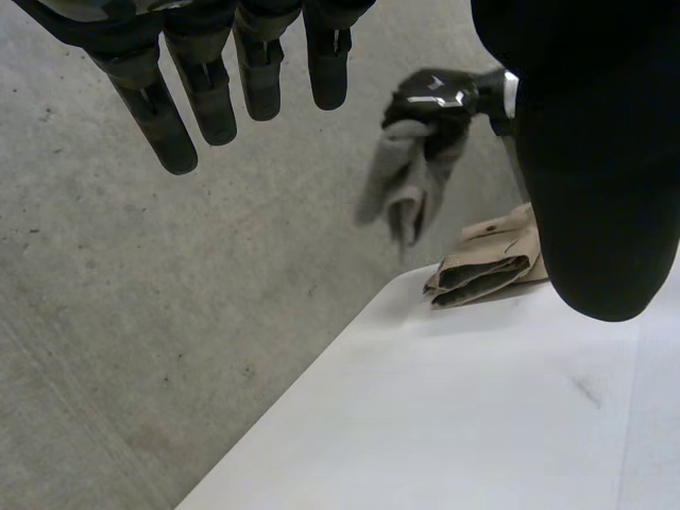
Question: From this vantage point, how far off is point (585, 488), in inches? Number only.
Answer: 11.5

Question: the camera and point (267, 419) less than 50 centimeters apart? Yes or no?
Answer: no

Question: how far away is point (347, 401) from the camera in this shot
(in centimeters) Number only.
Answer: 58.5

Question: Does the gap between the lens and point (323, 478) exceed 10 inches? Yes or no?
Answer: yes

